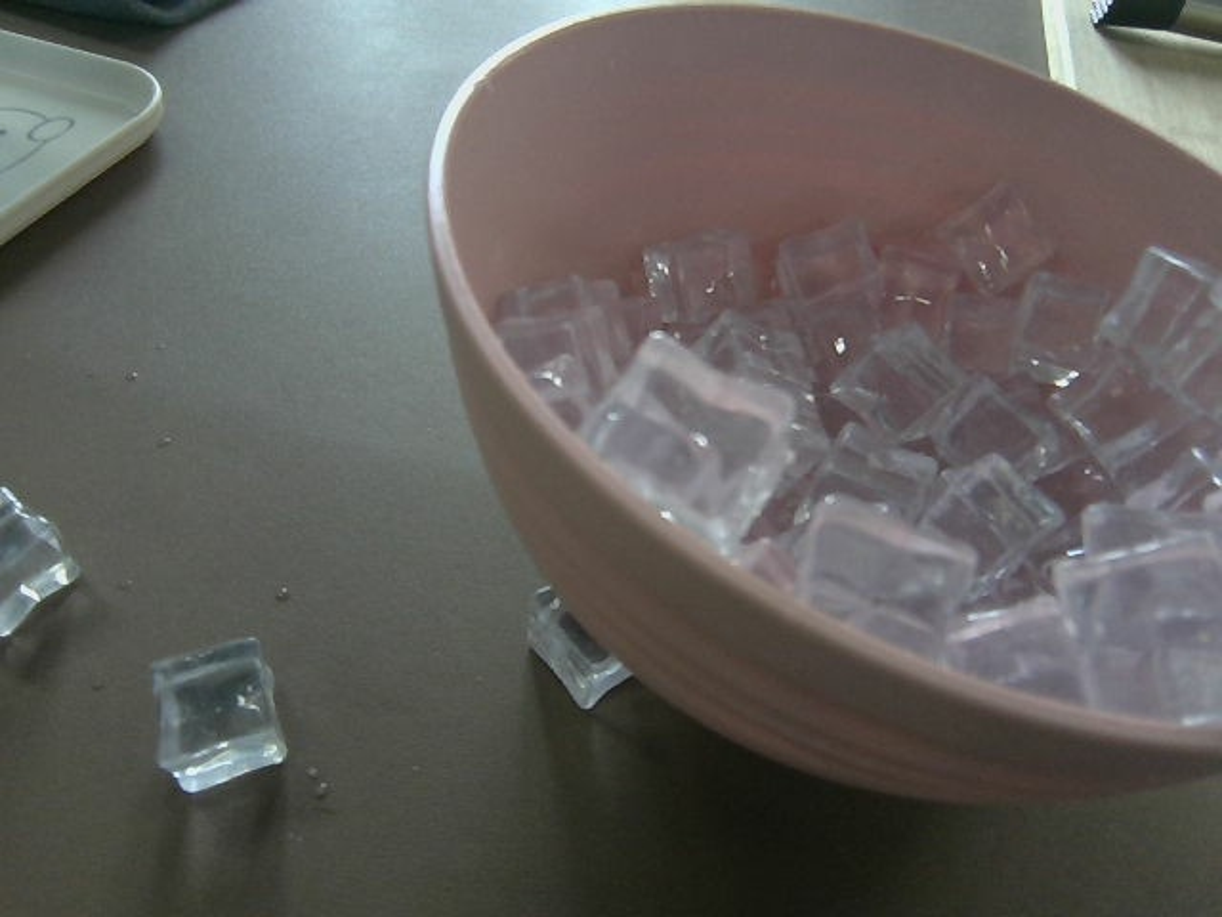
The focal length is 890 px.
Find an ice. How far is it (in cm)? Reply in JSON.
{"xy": [222, 734], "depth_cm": 18.2}
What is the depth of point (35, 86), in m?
0.354
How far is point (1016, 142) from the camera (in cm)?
23.8
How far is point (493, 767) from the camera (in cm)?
19.8
